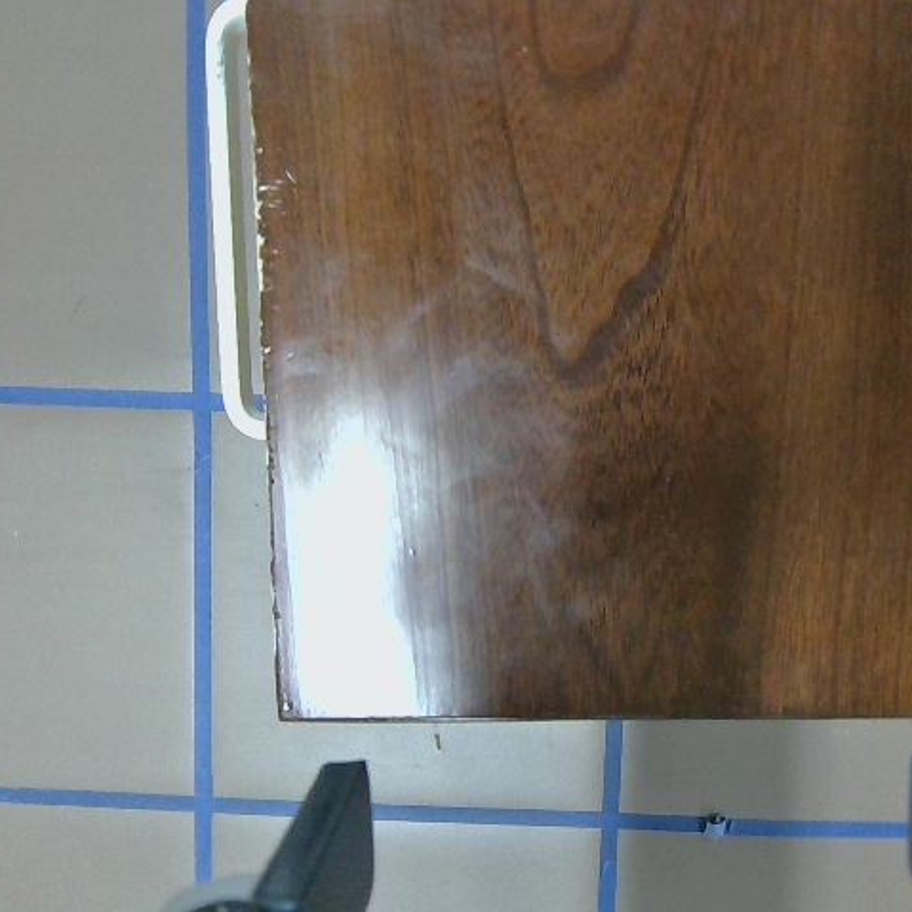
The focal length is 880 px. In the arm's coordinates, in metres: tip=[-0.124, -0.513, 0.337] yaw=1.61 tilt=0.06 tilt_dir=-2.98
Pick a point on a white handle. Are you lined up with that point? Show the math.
White handle: pixel (244, 416)
Spot straight below the gripper: (609, 610)
Gap right in the picture ≈ -0.137 m
Gap up in the picture ≈ 0.067 m
Picture right, in the arm's axes = (cos(yaw), sin(yaw)) = (cos(1.61), sin(1.61)) = (-0.039, 0.999)
Picture up, in the arm's axes = (-sin(yaw), cos(yaw)) = (-0.999, -0.039)
Move = gap right × picture right + gap up × picture up = -0.137 × (-0.039, 0.999) + 0.067 × (-0.999, -0.039) = (-0.062, -0.139) m
Goal = tip + move = (-0.124, -0.513) + (-0.062, -0.139) = (-0.186, -0.652) m
Distance to move = √((-0.062)² + (-0.139)²) = 0.152 m
Lined up (within 0.02 m)? 0.152 ≥ 0.02, so no
